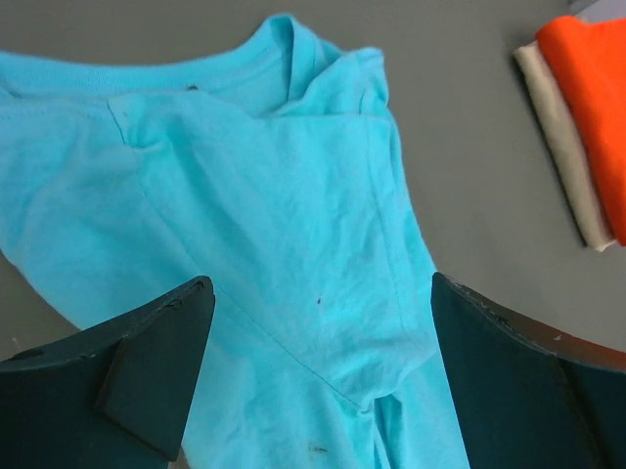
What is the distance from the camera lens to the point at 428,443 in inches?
9.61

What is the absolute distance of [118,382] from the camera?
8.1 centimetres

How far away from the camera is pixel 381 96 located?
11.07 inches

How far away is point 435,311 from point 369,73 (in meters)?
0.183

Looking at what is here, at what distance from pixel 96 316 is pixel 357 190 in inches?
6.54

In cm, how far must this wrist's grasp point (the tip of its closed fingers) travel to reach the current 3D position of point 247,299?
6.8

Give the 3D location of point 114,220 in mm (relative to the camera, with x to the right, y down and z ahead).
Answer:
(-96, -7, 179)

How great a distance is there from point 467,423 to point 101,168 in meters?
0.178

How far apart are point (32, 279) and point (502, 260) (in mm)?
337

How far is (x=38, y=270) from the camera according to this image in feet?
0.532

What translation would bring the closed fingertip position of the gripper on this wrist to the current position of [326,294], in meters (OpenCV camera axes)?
(0.004, 0.017, 0.081)

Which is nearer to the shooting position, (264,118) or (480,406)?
(480,406)

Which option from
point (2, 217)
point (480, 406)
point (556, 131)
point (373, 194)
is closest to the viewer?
point (480, 406)

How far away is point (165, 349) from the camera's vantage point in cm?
10.5

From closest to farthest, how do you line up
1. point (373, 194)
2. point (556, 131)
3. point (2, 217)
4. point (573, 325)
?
point (2, 217) → point (373, 194) → point (573, 325) → point (556, 131)

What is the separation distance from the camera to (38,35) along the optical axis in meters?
0.187

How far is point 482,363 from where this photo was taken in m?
0.100

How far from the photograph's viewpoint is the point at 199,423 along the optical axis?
17.5 centimetres

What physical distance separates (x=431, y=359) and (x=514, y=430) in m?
0.184

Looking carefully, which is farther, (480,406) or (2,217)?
(2,217)

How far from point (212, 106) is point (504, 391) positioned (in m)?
0.183

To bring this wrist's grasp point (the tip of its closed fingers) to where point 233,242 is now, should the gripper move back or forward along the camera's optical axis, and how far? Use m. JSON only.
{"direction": "forward", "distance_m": 0.054}

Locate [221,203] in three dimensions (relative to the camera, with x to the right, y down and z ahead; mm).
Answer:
(-50, -16, 200)

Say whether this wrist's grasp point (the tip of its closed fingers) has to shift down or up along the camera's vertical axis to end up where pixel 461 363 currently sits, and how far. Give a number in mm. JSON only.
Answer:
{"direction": "down", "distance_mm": 20}

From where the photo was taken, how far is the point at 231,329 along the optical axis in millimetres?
195

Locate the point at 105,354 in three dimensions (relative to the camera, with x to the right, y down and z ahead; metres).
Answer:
(-0.043, 0.024, 0.077)

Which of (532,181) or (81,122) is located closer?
(81,122)
